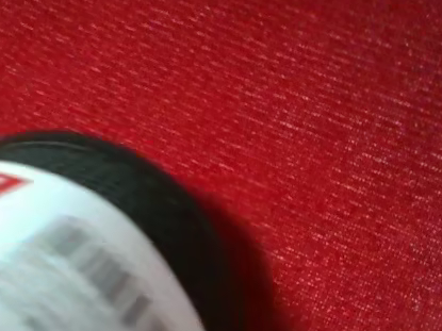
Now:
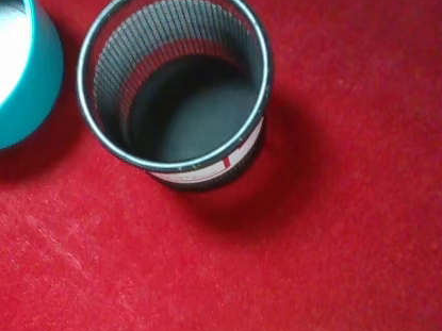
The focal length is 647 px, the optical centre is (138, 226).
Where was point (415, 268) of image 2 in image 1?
out of view
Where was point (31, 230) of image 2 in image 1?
out of view
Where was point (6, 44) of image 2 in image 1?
out of view
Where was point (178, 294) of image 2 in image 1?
out of view
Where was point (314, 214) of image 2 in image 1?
out of view
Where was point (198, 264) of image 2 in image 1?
out of view
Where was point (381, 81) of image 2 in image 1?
out of view
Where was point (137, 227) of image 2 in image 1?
out of view
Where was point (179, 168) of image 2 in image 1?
out of view
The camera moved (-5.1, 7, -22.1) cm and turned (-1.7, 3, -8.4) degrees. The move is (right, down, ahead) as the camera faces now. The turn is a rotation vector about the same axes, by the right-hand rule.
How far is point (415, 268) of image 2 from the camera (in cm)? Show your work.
In image 1: out of view, so can't triangulate
Depth by eye ~ 35.2 cm
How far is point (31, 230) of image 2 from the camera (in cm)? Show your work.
In image 1: out of view, so can't triangulate
Depth by eye ~ 39.2 cm
